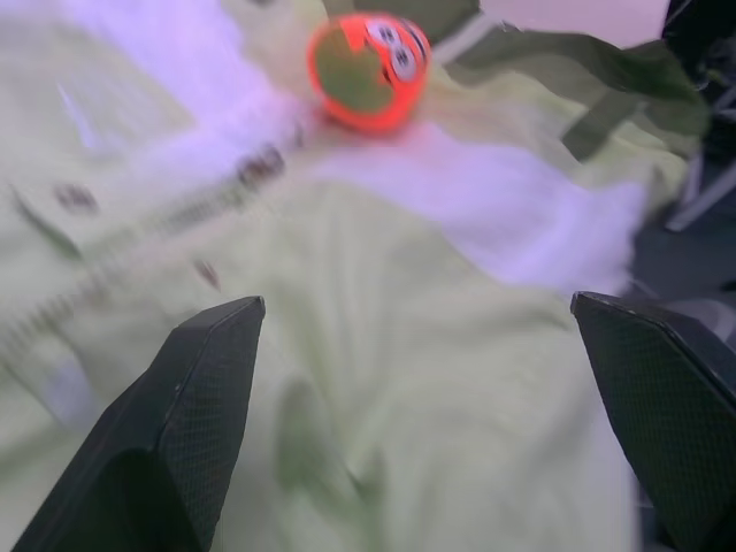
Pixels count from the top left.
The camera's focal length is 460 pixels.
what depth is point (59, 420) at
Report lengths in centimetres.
12.6 centimetres
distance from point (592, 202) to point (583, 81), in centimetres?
11.3 centimetres
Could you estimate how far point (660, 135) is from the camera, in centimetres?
30.7 centimetres
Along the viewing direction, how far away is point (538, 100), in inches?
11.5 inches
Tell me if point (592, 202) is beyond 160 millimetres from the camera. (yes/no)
Yes
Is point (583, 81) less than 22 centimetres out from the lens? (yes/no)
No
